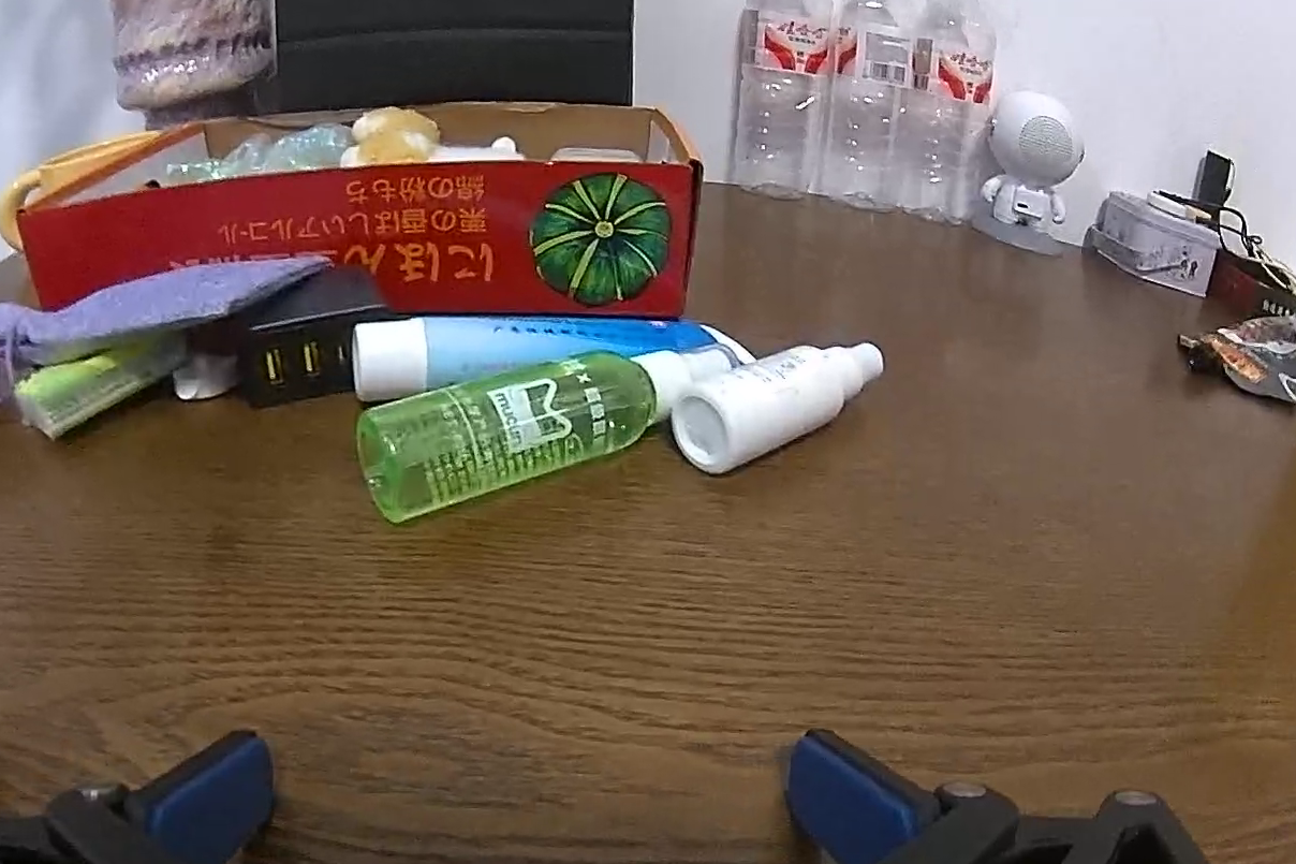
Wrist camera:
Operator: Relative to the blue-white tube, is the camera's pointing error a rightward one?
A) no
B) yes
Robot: B)
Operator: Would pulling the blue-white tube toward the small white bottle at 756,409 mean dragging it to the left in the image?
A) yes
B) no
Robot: B)
